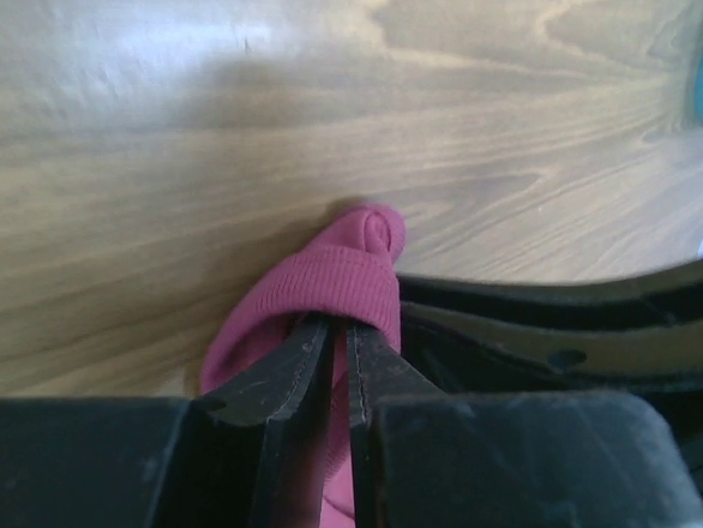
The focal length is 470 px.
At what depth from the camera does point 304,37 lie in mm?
134

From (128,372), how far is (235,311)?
0.110ft

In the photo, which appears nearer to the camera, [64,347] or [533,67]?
[64,347]

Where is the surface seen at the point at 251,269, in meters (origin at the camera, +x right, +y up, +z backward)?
(-0.031, -0.002, -0.146)

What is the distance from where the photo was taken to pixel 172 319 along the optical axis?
13.4 cm

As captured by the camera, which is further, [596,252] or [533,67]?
[596,252]

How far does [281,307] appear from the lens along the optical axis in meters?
0.12

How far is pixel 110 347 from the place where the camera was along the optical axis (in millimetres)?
125

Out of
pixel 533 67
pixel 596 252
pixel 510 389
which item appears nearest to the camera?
pixel 510 389

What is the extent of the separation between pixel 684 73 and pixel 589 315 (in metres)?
0.33

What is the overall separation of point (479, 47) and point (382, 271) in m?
0.11

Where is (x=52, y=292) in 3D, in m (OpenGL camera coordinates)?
(-0.071, -0.007, -0.111)

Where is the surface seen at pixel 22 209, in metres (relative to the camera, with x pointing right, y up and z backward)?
(-0.072, 0.012, -0.102)

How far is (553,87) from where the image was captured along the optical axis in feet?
0.76

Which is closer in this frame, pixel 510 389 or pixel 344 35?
pixel 510 389

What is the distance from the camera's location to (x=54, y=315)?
113 millimetres

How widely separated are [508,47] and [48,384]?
0.20 m

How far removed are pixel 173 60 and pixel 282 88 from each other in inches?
1.24

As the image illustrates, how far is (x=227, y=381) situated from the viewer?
0.09 m

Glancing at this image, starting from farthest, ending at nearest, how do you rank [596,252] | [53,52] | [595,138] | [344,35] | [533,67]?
[596,252]
[595,138]
[533,67]
[344,35]
[53,52]

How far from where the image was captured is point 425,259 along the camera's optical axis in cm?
20.3

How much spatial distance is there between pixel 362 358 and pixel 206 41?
3.42 inches

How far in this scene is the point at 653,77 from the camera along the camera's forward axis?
1.020 feet
